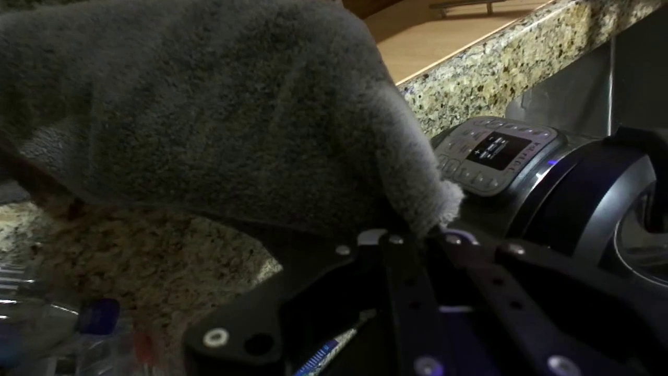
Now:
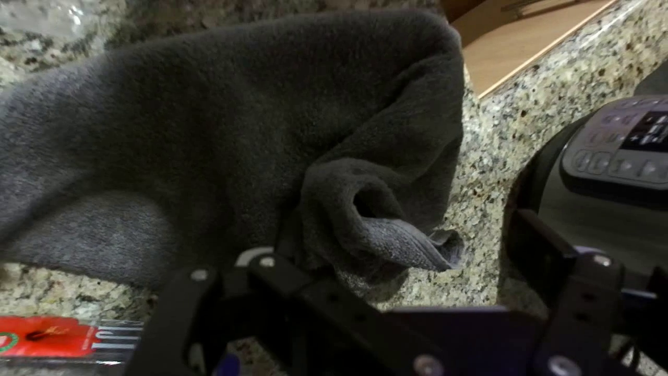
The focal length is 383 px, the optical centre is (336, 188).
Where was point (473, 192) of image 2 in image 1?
hidden
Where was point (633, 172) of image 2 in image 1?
[469, 179]
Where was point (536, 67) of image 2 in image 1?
[426, 76]
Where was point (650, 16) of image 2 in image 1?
[526, 46]
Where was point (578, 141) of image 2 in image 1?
[441, 146]
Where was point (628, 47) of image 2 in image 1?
[505, 69]
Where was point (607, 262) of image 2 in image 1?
on the gripper
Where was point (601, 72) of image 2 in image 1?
[480, 88]
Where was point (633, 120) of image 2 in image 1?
[481, 136]
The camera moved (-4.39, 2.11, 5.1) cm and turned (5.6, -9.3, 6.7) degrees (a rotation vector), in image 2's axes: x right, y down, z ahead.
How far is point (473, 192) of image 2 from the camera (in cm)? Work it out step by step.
In image 1: hidden, so can't triangulate
Depth by eye: about 41.2 cm
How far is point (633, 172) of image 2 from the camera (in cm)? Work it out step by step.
In image 1: (469, 179)
Lens distortion: small
With the camera's turn undone = (469, 179) rotated by (-5.6, 9.3, -6.7) degrees = (544, 197)
Shift in x = 544 - 633 = -89 px
Pixels from centre = 544 - 336 = 208 px
Depth = (focal length * move right - pixels from centre * move ahead) / shift = (383 * (-4.39) - 208 * 5.1) / (-89) = (-1681.37 - 1060.8) / (-89) = -2742.17 / (-89) = 30.8 cm
